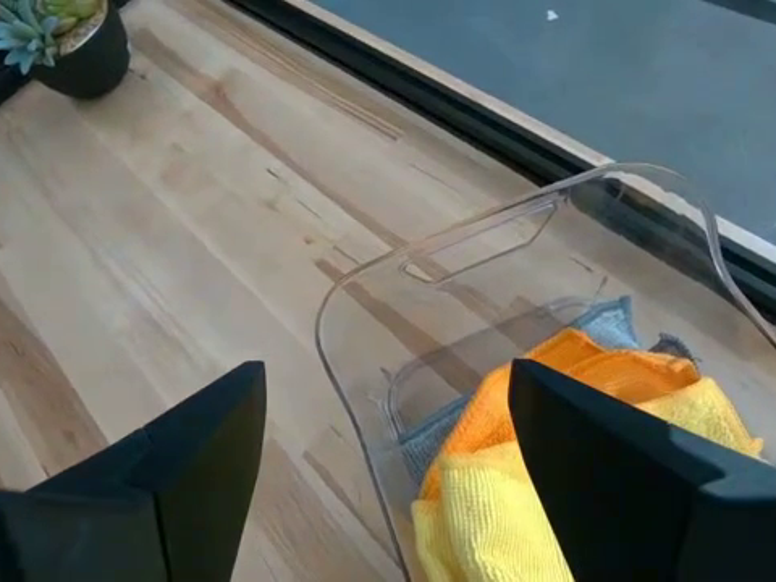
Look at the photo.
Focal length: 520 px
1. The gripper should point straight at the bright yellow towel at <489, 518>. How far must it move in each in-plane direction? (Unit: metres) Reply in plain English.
The move is 0.044 meters right and 0.093 meters down.
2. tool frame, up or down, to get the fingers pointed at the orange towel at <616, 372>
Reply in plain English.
In the tool frame, pointing straight at the orange towel at <616, 372> requires the gripper to move down.
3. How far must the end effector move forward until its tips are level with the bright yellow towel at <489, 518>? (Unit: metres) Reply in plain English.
Roughly 0.059 meters ahead of the tips.
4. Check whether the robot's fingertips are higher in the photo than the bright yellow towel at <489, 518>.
Yes.
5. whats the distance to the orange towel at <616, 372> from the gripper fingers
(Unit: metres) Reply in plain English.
I estimate 0.176 meters.
